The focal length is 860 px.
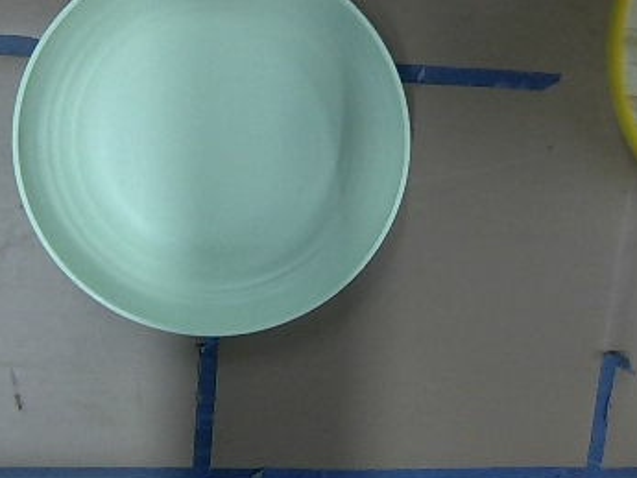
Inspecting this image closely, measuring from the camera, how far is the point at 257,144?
448mm

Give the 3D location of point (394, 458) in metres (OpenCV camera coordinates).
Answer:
(0.044, 0.129, 0.511)

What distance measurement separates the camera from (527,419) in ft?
1.71

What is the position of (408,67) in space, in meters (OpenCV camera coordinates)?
(0.048, -0.092, 0.456)

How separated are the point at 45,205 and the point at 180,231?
7.1 cm

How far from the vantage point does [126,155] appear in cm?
43.6

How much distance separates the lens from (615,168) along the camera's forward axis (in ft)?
1.61

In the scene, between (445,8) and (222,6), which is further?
(445,8)

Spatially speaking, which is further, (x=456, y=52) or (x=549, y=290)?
(x=549, y=290)

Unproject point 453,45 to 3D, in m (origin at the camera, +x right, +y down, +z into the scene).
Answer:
(0.072, -0.104, 0.457)

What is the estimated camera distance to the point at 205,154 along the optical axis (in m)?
0.44

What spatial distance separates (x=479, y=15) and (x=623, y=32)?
0.251 feet

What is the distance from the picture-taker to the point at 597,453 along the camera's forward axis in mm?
534

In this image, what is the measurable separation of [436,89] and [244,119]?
105mm

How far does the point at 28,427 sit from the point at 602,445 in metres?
0.34

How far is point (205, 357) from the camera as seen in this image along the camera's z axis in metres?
0.48

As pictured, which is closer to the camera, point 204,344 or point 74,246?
point 74,246

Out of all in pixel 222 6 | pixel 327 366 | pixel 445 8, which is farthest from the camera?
pixel 327 366

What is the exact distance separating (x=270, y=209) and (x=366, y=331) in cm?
9.2

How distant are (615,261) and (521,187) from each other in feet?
0.25

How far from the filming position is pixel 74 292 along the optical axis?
0.45m

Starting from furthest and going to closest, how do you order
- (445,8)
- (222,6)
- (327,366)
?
(327,366)
(445,8)
(222,6)

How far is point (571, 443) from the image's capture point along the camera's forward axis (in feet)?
1.74
